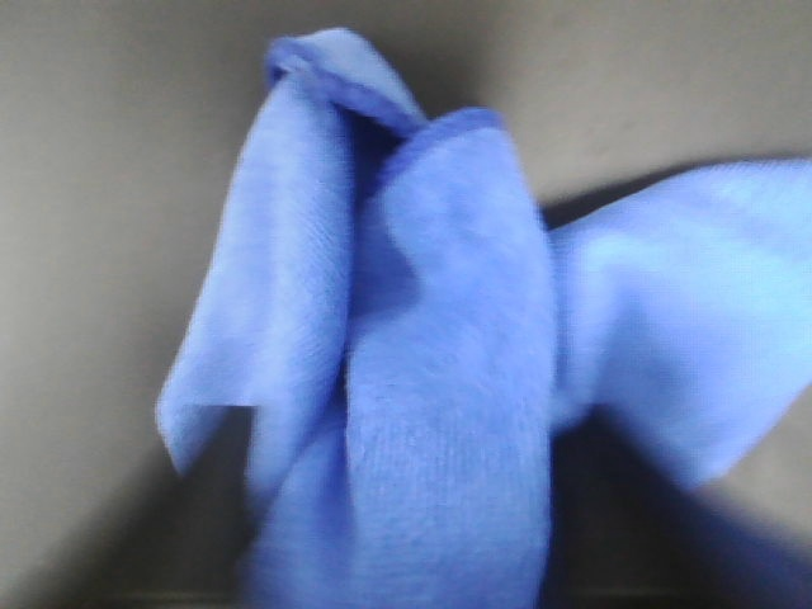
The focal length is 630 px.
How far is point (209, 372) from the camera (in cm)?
12.9
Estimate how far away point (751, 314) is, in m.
0.135
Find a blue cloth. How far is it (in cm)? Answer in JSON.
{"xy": [444, 317], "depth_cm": 11.7}
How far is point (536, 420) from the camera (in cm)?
10.7
